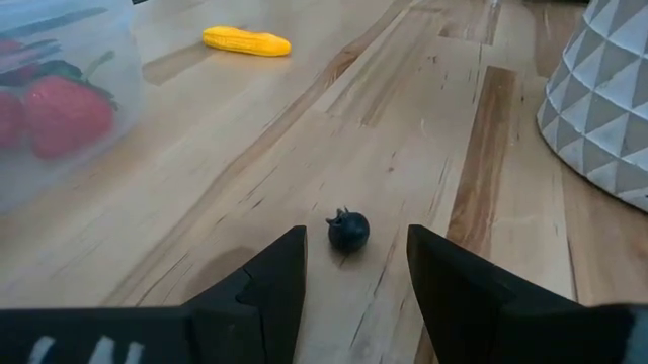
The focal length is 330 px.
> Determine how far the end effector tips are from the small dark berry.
0.7 cm
